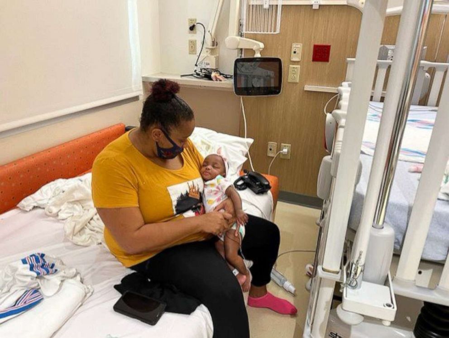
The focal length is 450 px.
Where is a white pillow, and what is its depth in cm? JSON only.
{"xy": [226, 146], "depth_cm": 297.1}
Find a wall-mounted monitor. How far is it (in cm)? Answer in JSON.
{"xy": [257, 76], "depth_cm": 304.4}
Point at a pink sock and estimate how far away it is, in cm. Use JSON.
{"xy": [273, 304], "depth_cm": 239.7}
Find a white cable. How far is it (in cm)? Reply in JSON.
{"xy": [246, 132], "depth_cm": 347.6}
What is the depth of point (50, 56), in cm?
258.2
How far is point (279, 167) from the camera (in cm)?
350.5
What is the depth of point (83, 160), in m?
2.834
